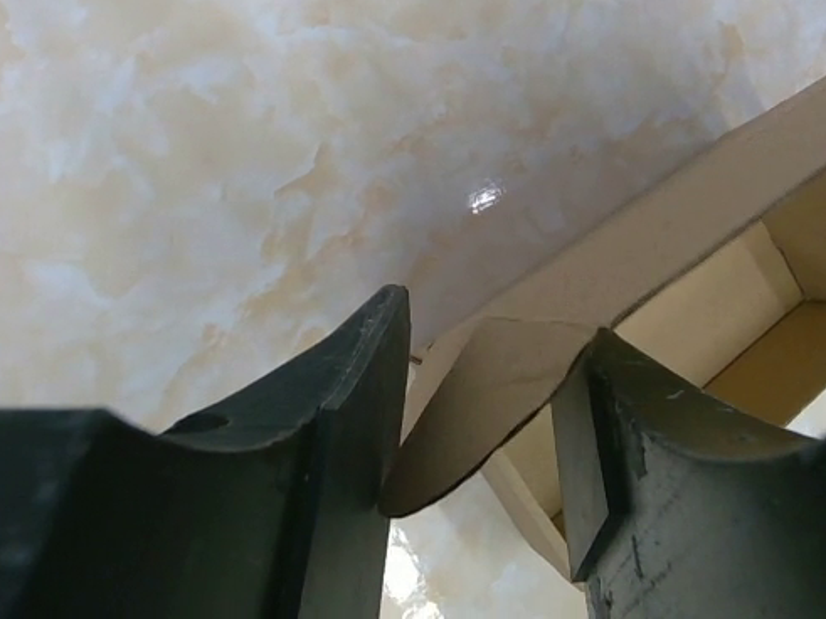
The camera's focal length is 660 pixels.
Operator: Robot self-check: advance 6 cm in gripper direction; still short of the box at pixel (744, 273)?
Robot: yep
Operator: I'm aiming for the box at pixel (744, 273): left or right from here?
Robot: Right, no doubt.
